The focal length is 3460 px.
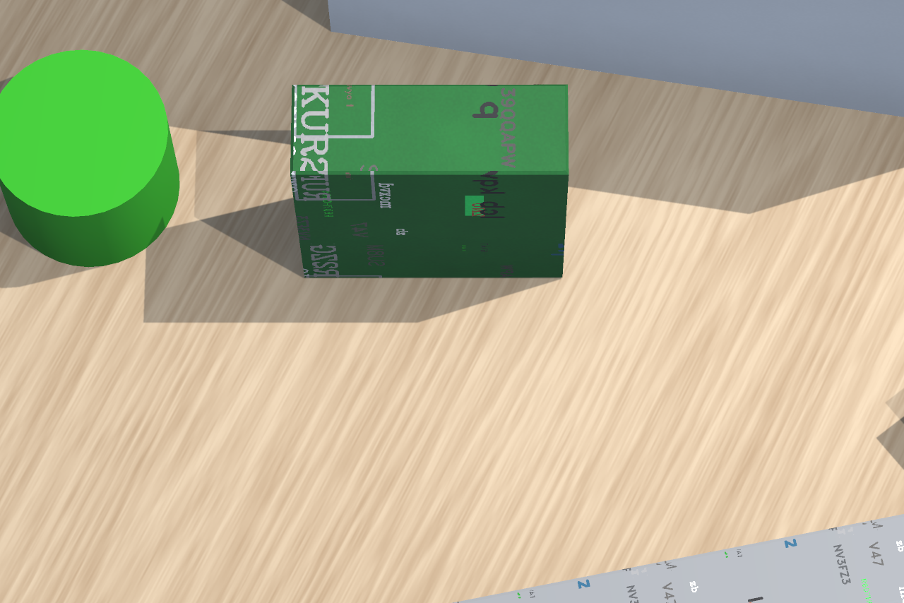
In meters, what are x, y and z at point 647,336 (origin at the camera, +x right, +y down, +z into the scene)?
(0.055, 0.010, 0.972)

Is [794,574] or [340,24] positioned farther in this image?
[340,24]

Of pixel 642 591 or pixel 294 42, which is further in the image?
pixel 294 42

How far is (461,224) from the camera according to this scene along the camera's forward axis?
938 millimetres

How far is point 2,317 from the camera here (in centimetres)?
97.6

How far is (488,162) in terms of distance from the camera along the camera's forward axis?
2.970 feet

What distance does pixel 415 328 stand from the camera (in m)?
0.973

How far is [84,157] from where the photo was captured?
3.116 ft

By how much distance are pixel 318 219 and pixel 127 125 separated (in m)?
0.062

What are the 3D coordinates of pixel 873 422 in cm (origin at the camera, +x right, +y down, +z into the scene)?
(11.8, 3.4, 96.3)

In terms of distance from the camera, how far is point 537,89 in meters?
0.912

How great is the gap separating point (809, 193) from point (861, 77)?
37mm

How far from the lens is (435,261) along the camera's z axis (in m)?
0.966

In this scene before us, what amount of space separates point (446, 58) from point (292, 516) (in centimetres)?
14.5

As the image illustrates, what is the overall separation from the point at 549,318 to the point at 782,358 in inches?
2.62

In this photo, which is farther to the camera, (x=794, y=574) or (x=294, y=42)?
(x=294, y=42)

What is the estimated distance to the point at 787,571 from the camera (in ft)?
3.020
